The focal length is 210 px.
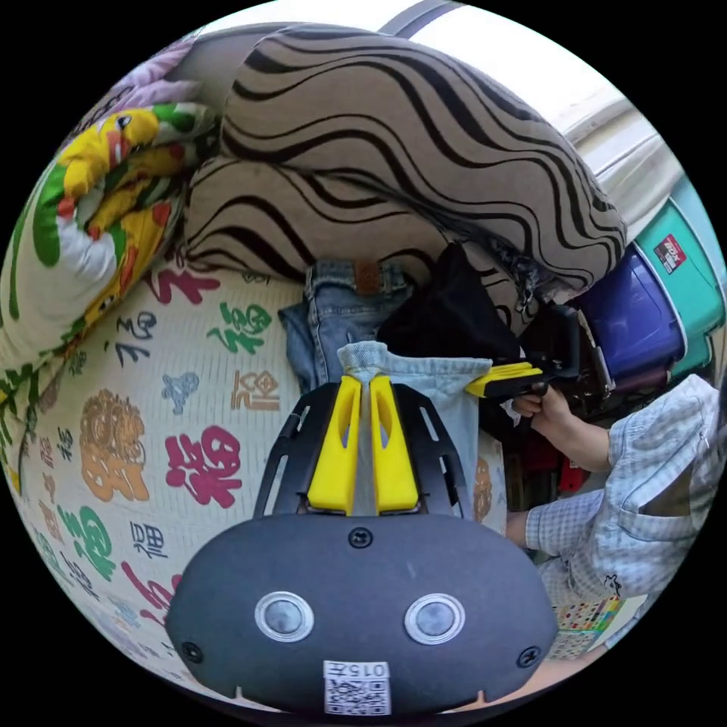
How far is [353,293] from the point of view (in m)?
0.422

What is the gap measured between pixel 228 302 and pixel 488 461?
82.8 centimetres

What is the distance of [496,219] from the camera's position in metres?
0.355

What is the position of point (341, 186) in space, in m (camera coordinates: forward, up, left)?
(0.318, 0.355, 0.050)

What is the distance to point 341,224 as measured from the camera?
0.369 metres

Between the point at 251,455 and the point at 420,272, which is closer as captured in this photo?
the point at 251,455

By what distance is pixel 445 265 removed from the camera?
0.372m

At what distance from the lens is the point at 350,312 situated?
15.82 inches

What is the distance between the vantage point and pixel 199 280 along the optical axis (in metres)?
0.365

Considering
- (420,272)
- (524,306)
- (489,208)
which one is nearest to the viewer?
(489,208)

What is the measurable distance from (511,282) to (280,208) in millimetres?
677

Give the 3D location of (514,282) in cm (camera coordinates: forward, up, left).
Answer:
(56.9, 29.0, -48.5)

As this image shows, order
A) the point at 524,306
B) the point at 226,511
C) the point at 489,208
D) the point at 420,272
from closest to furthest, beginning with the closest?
1. the point at 226,511
2. the point at 489,208
3. the point at 420,272
4. the point at 524,306

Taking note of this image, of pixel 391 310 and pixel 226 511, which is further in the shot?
pixel 391 310

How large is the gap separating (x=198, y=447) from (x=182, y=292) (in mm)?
331

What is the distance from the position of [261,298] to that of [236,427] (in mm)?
276

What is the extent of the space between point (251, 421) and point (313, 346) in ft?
0.589

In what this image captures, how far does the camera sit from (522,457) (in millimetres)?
1052

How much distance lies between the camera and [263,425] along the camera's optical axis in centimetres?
34.8

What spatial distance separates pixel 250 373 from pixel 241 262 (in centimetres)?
25.3

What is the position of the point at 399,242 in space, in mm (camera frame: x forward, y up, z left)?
(417, 281, -69)

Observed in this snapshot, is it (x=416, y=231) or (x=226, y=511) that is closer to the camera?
(x=226, y=511)

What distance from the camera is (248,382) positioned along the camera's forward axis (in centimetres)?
36.1
